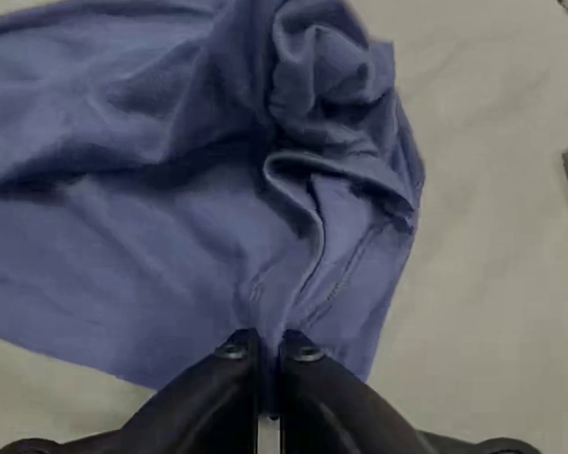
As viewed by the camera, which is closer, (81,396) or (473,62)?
(81,396)

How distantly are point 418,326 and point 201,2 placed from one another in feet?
0.78

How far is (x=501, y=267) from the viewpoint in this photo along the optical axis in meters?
0.14

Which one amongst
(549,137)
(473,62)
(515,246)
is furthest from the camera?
(473,62)

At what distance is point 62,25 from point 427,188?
27.5 cm

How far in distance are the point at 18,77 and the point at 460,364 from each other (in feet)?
1.01

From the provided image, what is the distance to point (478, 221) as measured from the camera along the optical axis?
0.500ft

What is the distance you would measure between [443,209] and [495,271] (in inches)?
1.66

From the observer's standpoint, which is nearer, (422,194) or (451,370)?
(451,370)

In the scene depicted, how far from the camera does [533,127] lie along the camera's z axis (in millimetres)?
184

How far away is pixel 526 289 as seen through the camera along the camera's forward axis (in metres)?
0.14

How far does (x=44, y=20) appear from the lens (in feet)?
0.58

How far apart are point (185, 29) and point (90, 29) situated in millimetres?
75

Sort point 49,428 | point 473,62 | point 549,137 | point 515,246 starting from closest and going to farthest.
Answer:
point 49,428 < point 515,246 < point 549,137 < point 473,62

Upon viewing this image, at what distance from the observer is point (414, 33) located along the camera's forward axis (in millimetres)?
212

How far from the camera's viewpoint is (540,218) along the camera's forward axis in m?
0.16

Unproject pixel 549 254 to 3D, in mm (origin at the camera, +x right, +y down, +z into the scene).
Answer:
(151, 20, 148)

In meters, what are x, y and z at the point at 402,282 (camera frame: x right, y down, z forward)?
(0.053, 0.025, 0.140)

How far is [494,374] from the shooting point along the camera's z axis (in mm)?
124

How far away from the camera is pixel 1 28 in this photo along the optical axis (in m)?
0.17

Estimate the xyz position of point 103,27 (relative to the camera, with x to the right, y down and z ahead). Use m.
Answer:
(-0.127, -0.138, 0.177)

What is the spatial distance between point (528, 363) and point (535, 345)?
0.41 inches

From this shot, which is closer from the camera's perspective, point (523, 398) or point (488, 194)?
point (523, 398)
